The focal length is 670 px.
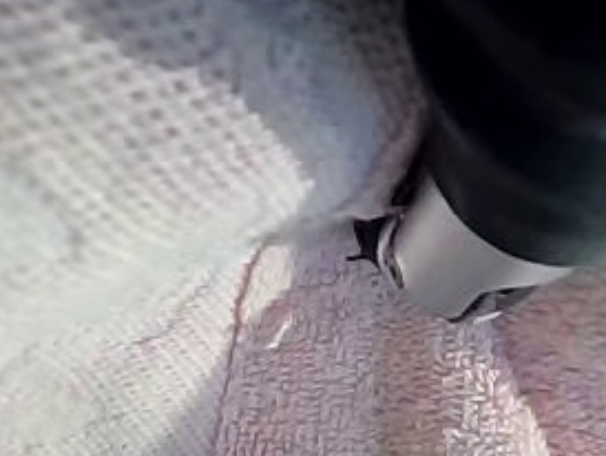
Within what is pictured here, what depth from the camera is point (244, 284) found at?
101 millimetres

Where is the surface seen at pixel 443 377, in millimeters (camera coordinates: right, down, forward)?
(21, 22, 101)

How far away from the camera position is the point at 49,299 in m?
0.079

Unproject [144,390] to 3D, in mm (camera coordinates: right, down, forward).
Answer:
(-23, 23, 103)

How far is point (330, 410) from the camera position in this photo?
10.6 centimetres

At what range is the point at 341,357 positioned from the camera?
4.11 inches

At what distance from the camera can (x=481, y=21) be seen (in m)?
0.061

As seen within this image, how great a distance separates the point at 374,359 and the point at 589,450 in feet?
0.112

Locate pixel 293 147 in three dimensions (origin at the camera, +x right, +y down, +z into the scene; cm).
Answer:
(-0.1, -0.9, 7.5)

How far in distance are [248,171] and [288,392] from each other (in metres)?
0.045

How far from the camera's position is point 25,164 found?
0.223 feet

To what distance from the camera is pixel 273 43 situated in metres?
0.070

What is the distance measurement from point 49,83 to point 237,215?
2.5 centimetres

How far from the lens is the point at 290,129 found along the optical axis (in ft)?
0.243

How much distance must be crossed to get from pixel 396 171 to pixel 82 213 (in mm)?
35

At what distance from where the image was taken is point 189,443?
108 millimetres

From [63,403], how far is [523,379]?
0.218 ft

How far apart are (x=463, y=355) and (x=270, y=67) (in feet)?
0.176
